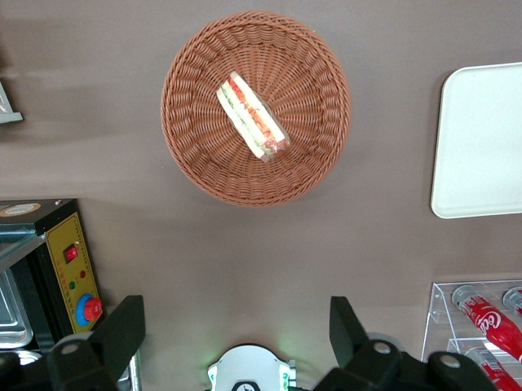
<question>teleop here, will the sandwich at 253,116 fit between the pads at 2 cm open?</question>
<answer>no</answer>
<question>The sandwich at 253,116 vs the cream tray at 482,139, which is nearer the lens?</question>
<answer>The nearer one is the sandwich.</answer>
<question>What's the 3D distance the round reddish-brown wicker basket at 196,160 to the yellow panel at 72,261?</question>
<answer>My estimate is 29.3 cm.</answer>
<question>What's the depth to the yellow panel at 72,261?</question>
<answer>About 56.5 cm.</answer>
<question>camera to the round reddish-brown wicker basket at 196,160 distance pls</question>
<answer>Roughly 53.4 cm.</answer>
